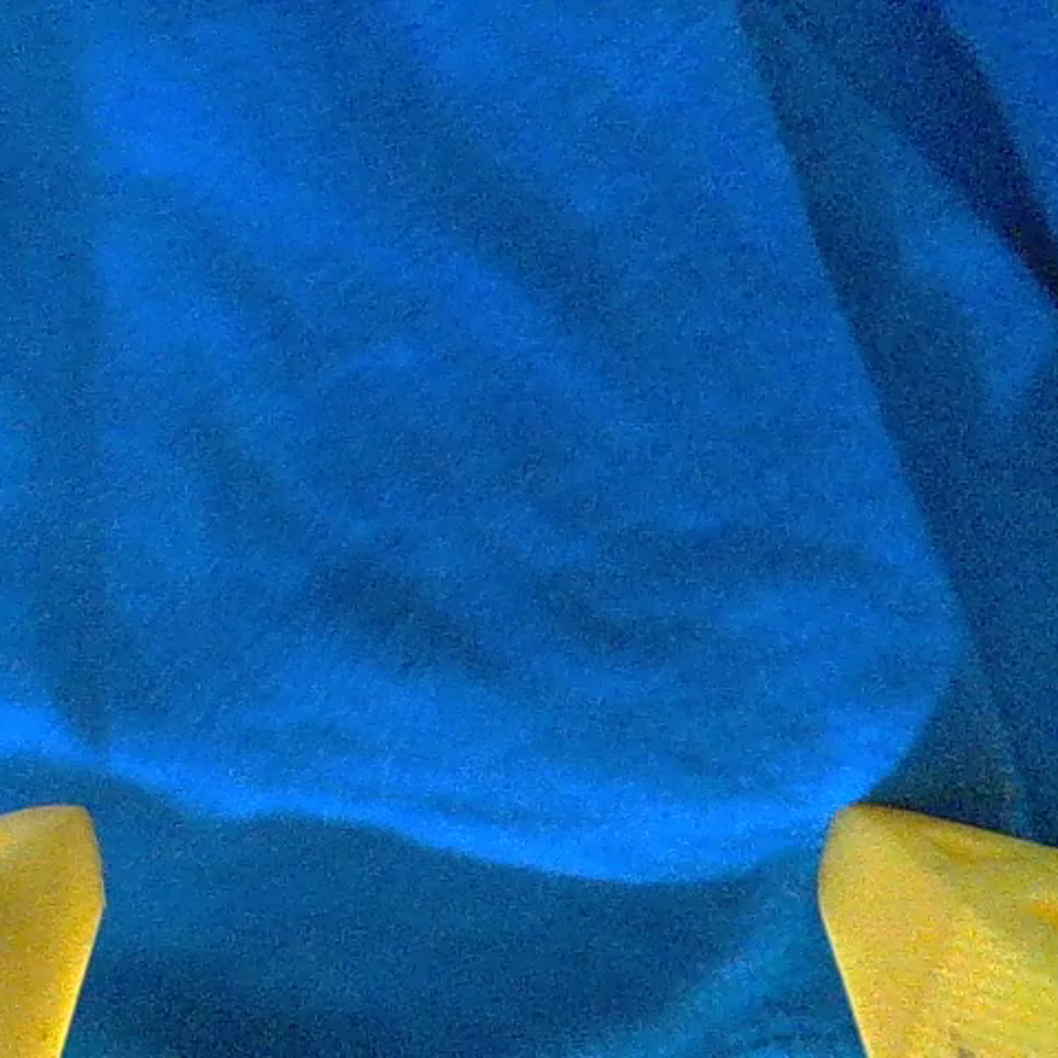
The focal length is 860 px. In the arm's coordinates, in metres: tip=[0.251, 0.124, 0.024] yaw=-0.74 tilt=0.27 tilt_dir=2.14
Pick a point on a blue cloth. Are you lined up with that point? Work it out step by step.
Blue cloth: pixel (459, 463)
Going straight down, the gripper lands at: (464, 833)
Error right in the image ~ -0.002 m
Error up in the image ~ 0.042 m
Image right, in the arm's axes = (cos(yaw), sin(yaw)) = (cos(-0.74), sin(-0.74)) = (0.738, -0.674)
Image up, in the arm's axes = (-sin(yaw), cos(yaw)) = (0.674, 0.738)
Move = error right * image right + error up * image up = -0.002 * (0.738, -0.674) + 0.042 * (0.674, 0.738) = (0.027, 0.032) m
New position = tip + move = (0.251, 0.124) + (0.027, 0.032) = (0.278, 0.156) m
Distance to move = sqrt(0.027**2 + 0.032**2) = 0.042 m
Lined up (within 0.02 m)? 0.042 >= 0.02, so no
